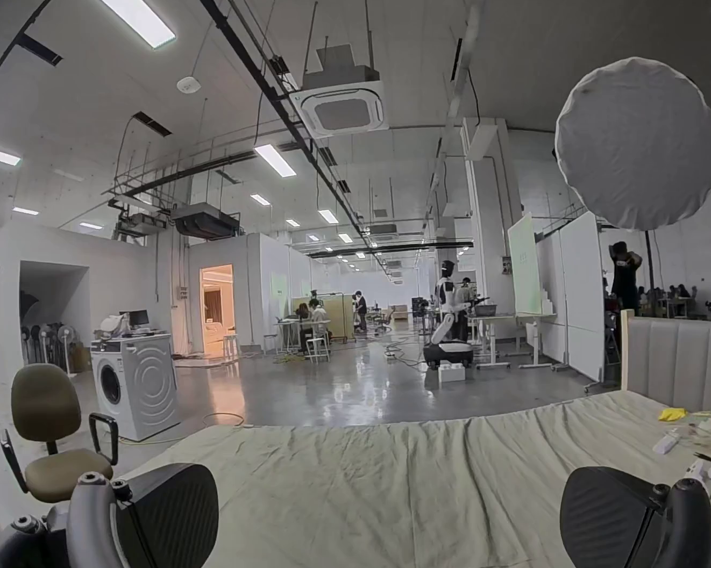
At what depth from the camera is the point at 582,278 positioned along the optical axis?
2660mm

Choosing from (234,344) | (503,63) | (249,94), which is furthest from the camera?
(234,344)

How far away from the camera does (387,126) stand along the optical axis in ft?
12.088

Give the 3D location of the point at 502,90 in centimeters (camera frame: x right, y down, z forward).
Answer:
(269.7, -390.8, 480.2)

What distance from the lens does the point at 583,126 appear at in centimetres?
95.4

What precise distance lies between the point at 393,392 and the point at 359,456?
8.516ft

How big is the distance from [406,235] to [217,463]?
7695 millimetres

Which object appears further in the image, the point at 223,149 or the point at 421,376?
the point at 223,149

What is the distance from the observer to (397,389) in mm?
3416

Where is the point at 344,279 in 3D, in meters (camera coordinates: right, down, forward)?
(-0.290, -0.129, 7.981)

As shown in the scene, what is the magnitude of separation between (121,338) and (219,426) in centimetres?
160.6

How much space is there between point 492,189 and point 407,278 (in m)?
3.083

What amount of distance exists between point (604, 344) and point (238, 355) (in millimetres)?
6859

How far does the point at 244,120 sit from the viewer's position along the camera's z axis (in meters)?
5.662

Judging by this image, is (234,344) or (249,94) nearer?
(249,94)

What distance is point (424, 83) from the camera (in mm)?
5002

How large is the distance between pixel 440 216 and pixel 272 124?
15.298 ft

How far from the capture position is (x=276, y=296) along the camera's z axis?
7.664 m

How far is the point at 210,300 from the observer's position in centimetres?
746.1

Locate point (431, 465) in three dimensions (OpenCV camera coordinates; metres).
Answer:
(0.208, 0.520, 0.753)

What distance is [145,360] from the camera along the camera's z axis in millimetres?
2142

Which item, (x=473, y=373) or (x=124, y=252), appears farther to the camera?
(x=124, y=252)

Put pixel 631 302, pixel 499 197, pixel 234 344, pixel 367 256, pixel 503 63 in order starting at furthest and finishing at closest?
pixel 367 256, pixel 234 344, pixel 499 197, pixel 503 63, pixel 631 302
